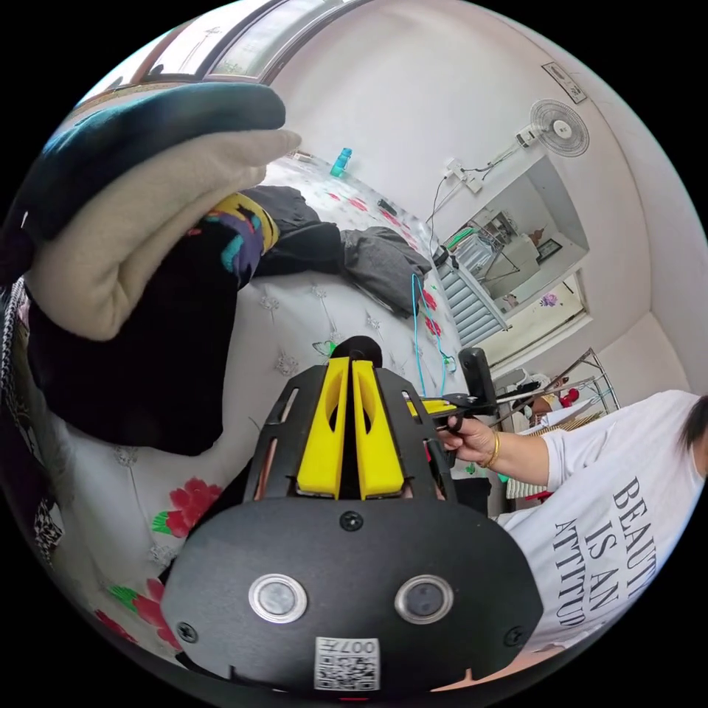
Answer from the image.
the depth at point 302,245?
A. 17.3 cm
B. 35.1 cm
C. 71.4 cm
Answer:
B
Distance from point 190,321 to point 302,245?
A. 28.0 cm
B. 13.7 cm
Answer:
A
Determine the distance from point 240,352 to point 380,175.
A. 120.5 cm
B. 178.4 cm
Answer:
B
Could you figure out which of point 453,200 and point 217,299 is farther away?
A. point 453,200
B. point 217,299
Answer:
A
